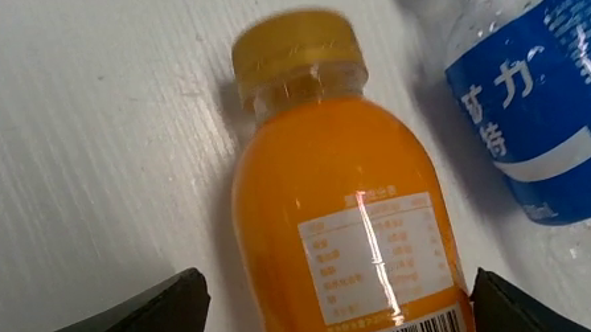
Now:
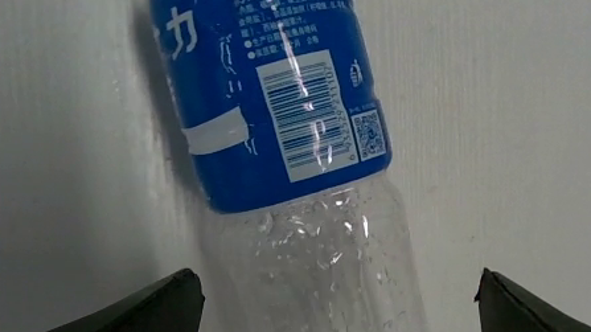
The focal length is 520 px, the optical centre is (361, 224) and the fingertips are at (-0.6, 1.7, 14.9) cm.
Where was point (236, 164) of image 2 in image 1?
out of view
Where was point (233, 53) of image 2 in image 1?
[572, 84]
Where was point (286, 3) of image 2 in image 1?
out of view
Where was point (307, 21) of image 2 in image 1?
out of view
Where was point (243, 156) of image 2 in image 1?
out of view
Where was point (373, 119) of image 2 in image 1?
out of view
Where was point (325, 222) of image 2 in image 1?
out of view
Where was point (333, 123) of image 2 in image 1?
out of view
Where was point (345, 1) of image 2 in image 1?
out of view
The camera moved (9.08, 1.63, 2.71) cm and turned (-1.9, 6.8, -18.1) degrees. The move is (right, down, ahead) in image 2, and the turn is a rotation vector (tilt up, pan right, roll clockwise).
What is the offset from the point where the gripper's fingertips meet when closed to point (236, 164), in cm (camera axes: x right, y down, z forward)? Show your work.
Same point in image 1: out of view, so can't triangulate
Depth ≈ 14.6 cm
Right of the camera = (x - centre x) · depth / focal length = (236 - 361) · 14.6 / 520 = -3.5 cm
Down from the camera = (y - centre y) · depth / focal length = (164 - 224) · 14.6 / 520 = -1.7 cm
Offset = (right, down, depth) - fingertips = (-3.5, -1.7, 14.6) - (-0.6, 1.7, 14.9) = (-2.9, -3.4, -0.3) cm
Between the fingers? no
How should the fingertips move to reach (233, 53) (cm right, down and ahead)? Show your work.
Same point in image 1: (572, 84)
Lens distortion: small
With the camera's turn undone = (572, 84) rotated by (1.9, -6.8, 18.1) degrees = (539, 133)
Disparity in x = 539 - 233 = 306 px
Pixels from centre = 539 - 361 = 178 px
Depth = (focal length · move right - pixels from centre · move ahead) / disparity = (520 · 9.08 - 178 · 2.71) / 306 = (4721.6 - 482.38) / 306 = 4239.22 / 306 = 13.9 cm
Right of the camera = (x - centre x) · depth / focal length = (233 - 361) · 13.9 / 520 = -3.4 cm
Down from the camera = (y - centre y) · depth / focal length = (53 - 224) · 13.9 / 520 = -4.6 cm
Offset = (right, down, depth) - fingertips = (-3.4, -4.6, 13.9) - (-0.6, 1.7, 14.9) = (-2.8, -6.3, -1.0) cm
Between the fingers? no
